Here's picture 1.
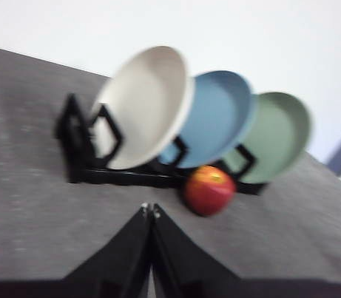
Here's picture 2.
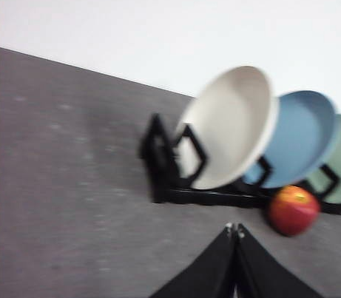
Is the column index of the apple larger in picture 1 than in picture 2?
No.
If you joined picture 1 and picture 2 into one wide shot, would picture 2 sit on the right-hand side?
No.
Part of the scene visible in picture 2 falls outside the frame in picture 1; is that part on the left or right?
Left.
